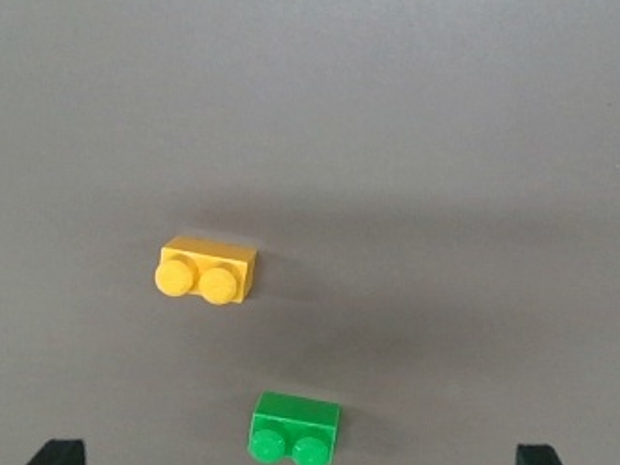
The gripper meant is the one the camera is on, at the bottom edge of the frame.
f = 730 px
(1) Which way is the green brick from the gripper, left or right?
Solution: Left
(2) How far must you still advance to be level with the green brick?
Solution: 35.3 cm
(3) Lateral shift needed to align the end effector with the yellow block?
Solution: 9.2 cm to the left
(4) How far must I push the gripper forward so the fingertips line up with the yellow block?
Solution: 34.5 cm
